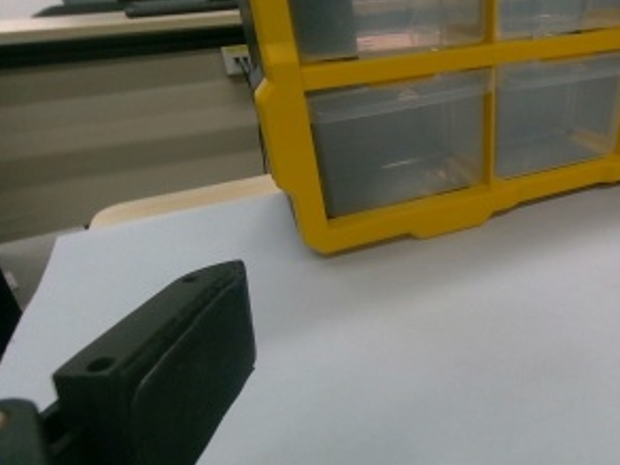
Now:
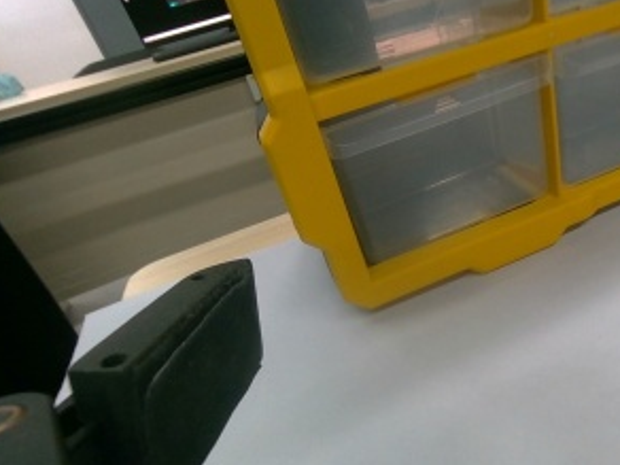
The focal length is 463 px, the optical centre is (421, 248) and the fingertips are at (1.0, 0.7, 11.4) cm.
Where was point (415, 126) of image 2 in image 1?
[381, 107]
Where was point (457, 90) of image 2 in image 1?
[418, 85]
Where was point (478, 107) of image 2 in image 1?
[433, 100]
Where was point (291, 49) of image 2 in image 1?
[292, 29]
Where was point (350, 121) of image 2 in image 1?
[330, 95]
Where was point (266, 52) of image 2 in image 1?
[272, 27]
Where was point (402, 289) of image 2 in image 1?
[352, 241]
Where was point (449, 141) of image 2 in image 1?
[407, 126]
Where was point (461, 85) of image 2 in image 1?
[422, 82]
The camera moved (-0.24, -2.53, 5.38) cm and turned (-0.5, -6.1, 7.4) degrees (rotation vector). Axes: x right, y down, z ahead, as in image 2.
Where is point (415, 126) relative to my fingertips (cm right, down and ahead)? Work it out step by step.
In image 1: (381, 107)
Lens distortion: small, but the parallax is too slight for a reliable depth
Estimated depth ~ 21.1 cm
Right of the camera = (x - centre x) * depth / focal length = (415 - 421) * 21.1 / 463 = -0.3 cm
Down from the camera = (y - centre y) * depth / focal length = (126 - 248) * 21.1 / 463 = -5.6 cm
From the fingertips = (right, down, depth) - fingertips = (-0.3, -5.6, 21.1) - (1.0, 0.7, 11.4) = (-1.3, -6.3, 9.7) cm
Between the fingers? no
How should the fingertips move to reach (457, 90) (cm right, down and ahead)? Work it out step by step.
In image 1: (418, 85)
Lens distortion: small
Corrected for the turn = (418, 85) rotated by (0.5, 6.1, -7.4) degrees = (446, 79)
Disparity in x = 446 - 457 = -11 px
Pixels from centre = 446 - 421 = 25 px
Depth = (focal length * move right - pixels from centre * move ahead) / disparity = (463 * (-0.24) - 25 * 5.38) / (-11) = (-111.12 - 134.5) / (-11) = -245.62 / (-11) = 22.3 cm
Right of the camera = (x - centre x) * depth / focal length = (457 - 421) * 22.3 / 463 = 1.7 cm
Down from the camera = (y - centre y) * depth / focal length = (90 - 248) * 22.3 / 463 = -7.6 cm
From the fingertips = (right, down, depth) - fingertips = (1.7, -7.6, 22.3) - (1.0, 0.7, 11.4) = (0.7, -8.3, 10.9) cm
Between the fingers? no
